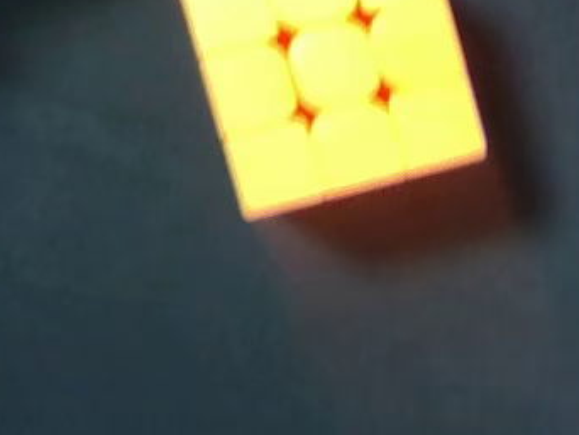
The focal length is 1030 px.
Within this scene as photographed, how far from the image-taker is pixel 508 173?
288mm

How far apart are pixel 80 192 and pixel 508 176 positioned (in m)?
0.120

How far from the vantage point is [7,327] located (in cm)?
29.2

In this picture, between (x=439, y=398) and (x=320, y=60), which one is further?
(x=439, y=398)

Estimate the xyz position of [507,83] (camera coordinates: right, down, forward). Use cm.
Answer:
(6.1, -3.7, 28.6)

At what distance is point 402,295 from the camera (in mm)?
292

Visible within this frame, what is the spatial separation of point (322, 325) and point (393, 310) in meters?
0.021

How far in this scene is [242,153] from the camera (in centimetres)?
23.1

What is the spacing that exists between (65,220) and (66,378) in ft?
0.145

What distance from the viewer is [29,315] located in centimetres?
29.2

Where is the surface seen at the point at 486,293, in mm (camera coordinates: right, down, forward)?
(56, 21, 292)

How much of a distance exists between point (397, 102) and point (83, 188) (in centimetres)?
10.2

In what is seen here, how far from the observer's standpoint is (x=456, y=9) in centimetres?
28.4

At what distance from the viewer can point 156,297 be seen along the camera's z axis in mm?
291

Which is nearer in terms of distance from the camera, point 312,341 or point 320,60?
point 320,60

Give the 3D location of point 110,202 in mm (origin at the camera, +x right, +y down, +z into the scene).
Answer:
(-50, -4, 289)

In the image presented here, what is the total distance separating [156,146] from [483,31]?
0.097m

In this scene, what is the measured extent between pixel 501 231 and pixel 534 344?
0.033 meters

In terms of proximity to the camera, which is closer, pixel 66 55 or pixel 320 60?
pixel 320 60

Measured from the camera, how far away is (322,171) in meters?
0.231

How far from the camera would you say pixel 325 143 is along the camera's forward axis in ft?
0.755
